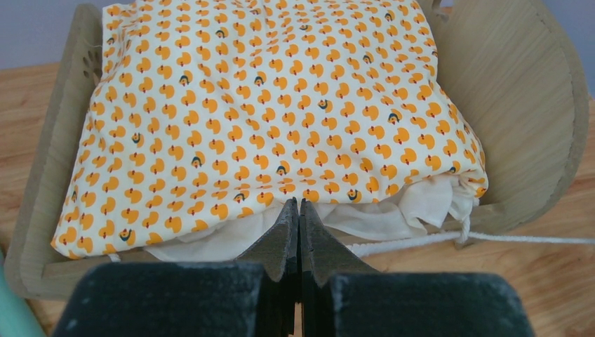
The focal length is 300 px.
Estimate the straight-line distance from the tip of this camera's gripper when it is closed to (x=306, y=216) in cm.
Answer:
3.3

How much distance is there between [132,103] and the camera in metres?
0.322

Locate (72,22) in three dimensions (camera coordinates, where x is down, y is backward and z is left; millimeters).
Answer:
(-193, -388, 299)

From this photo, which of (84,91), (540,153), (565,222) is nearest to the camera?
(540,153)

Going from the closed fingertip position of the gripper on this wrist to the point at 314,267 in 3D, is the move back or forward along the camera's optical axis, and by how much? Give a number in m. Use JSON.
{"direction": "back", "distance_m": 0.078}

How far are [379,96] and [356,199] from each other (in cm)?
11.1

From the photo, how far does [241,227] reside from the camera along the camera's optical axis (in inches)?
11.28

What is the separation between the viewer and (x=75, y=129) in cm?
34.3

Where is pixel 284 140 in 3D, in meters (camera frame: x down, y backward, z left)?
(-0.034, -0.338, 0.021)

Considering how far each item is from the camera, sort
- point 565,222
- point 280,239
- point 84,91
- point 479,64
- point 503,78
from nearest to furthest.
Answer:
point 280,239 → point 503,78 → point 479,64 → point 84,91 → point 565,222

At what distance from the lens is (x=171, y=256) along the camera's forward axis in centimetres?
28.4

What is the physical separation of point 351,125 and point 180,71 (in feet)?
0.623

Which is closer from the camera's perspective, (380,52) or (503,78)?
(503,78)

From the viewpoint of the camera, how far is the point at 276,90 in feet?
1.130

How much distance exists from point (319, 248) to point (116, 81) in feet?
1.106

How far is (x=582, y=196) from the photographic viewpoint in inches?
18.64

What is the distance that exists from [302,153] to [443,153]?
0.142m

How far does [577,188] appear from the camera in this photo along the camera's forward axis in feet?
1.575

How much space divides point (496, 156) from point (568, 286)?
0.246 m

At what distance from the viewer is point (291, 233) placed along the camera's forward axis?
100 mm

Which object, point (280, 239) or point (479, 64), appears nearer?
point (280, 239)

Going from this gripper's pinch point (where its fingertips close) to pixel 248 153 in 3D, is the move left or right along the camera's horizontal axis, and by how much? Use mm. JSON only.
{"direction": "left", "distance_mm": 57}

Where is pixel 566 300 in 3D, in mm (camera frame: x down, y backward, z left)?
(174, -403, -354)

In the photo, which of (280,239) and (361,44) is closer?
(280,239)

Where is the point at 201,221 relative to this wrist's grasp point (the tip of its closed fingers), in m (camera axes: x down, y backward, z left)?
(0.028, -0.123, 0.090)

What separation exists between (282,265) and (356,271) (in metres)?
0.018

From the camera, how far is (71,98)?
0.348m
